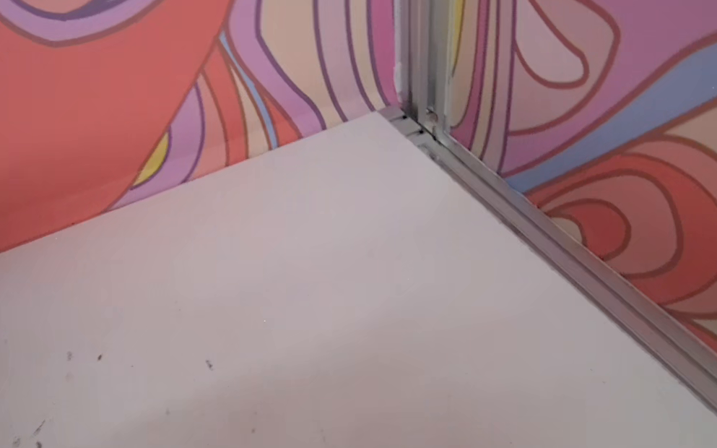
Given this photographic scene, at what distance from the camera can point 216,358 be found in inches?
10.59

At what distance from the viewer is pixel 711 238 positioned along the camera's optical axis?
0.278m

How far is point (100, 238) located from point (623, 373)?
35.3 cm

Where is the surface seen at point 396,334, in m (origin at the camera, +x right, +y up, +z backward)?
(0.020, -0.059, -0.272)

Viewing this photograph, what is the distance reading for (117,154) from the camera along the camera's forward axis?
15.67 inches

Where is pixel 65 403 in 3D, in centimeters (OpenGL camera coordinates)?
(-16.8, -9.5, -25.2)

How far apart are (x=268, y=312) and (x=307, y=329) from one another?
29 mm

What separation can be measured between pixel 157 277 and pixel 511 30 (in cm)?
29.6

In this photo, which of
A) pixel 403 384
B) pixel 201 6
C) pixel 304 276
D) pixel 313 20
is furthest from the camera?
pixel 313 20

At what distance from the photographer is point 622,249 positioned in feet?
1.107

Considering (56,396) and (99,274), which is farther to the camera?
(99,274)

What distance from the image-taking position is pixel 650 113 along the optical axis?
0.942 ft

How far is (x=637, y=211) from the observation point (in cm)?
31.8

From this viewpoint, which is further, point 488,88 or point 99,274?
point 488,88

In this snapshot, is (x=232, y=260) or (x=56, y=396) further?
(x=232, y=260)

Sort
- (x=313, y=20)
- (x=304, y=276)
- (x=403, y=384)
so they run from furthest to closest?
(x=313, y=20), (x=304, y=276), (x=403, y=384)

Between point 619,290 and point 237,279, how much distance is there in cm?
24.5

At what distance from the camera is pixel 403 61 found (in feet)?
1.522

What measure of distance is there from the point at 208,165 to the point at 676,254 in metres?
0.356

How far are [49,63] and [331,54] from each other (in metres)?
0.224

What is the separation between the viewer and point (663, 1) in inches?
10.29

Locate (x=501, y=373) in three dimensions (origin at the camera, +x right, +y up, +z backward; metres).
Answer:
(0.071, -0.072, -0.250)

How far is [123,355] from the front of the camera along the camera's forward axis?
0.902ft
